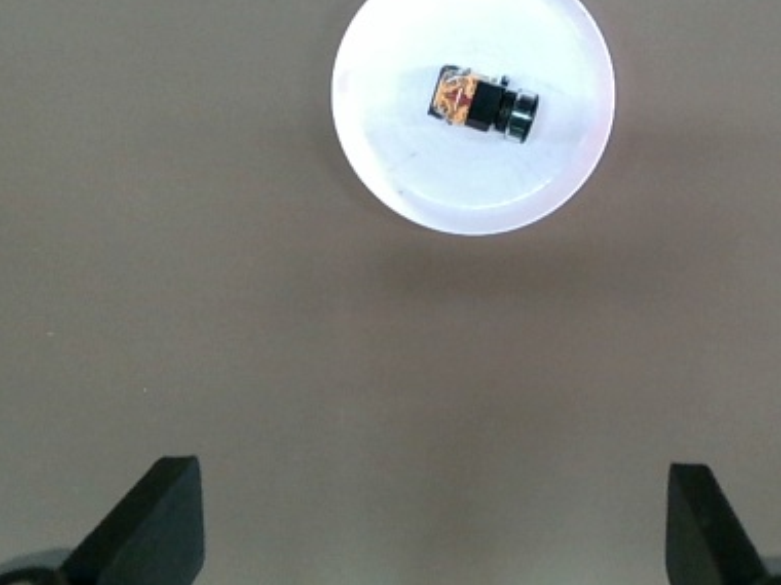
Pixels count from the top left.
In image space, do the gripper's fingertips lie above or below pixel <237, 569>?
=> above
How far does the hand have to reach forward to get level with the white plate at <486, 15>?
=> ~37.4 cm
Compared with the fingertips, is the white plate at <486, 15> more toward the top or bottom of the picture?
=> top
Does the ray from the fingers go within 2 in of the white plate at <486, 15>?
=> no
